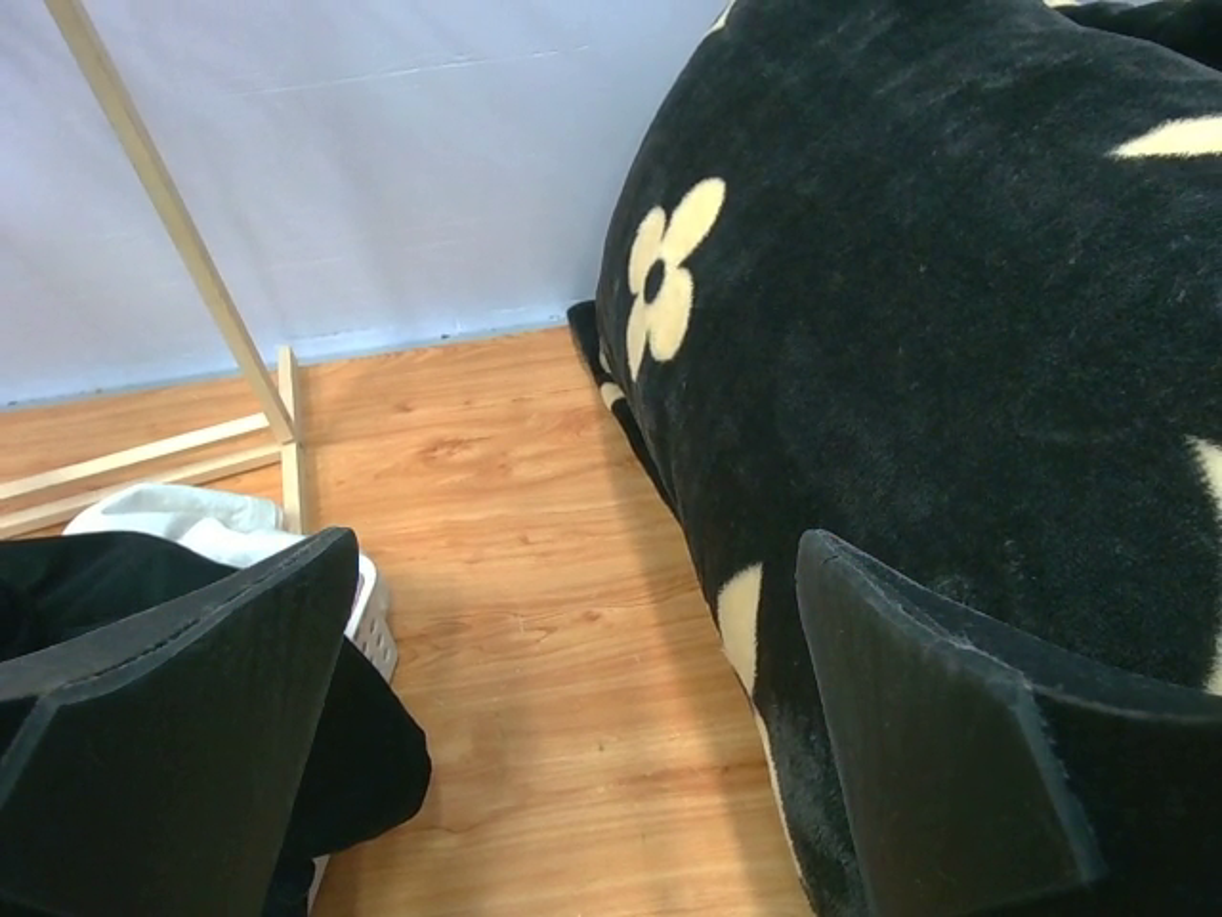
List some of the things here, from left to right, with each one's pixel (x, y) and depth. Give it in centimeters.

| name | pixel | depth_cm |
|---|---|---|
| white cloth | [235, 530] | 44.6 |
| wooden rack | [277, 400] | 57.4 |
| black cloth | [367, 772] | 30.8 |
| white laundry basket | [367, 627] | 41.6 |
| black cloth | [930, 287] | 23.6 |

